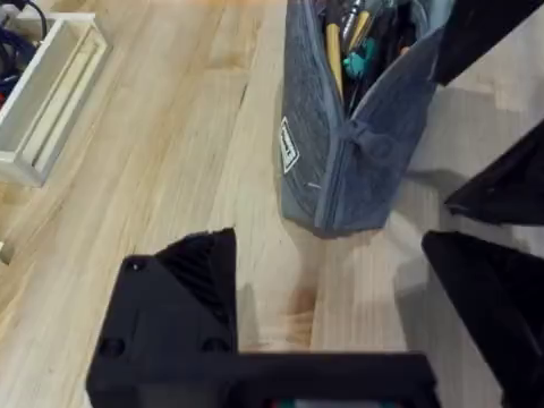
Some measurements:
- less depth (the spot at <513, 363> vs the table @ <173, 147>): The spot at <513, 363>.
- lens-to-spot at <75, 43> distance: 42.1 centimetres.
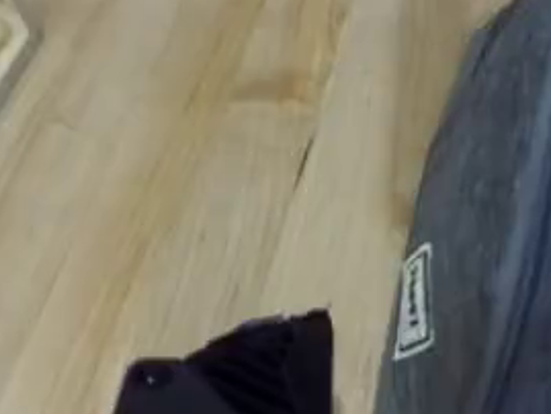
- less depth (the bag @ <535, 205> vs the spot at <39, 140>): The bag @ <535, 205>.
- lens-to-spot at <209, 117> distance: 36.8 centimetres.
